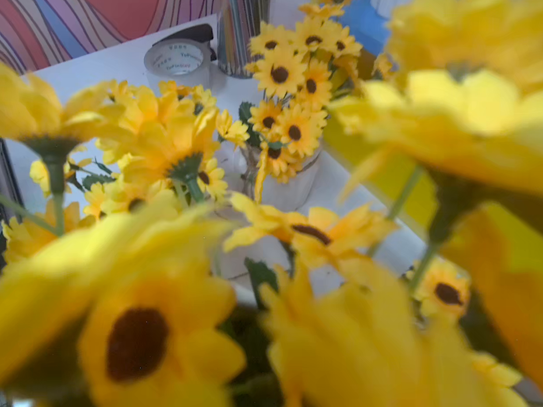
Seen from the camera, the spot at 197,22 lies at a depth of 58 cm.
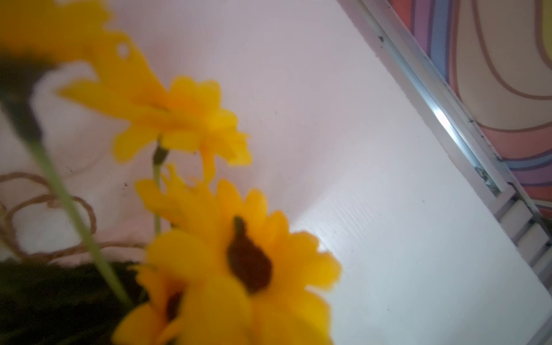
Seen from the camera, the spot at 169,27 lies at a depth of 15 cm.
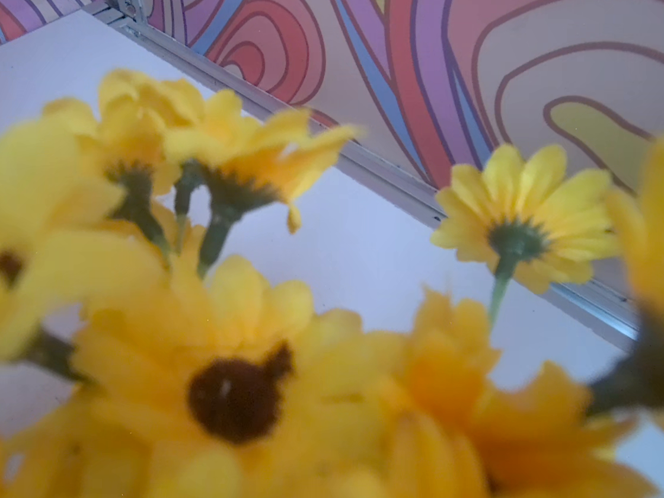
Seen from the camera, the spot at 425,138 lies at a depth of 35 cm.
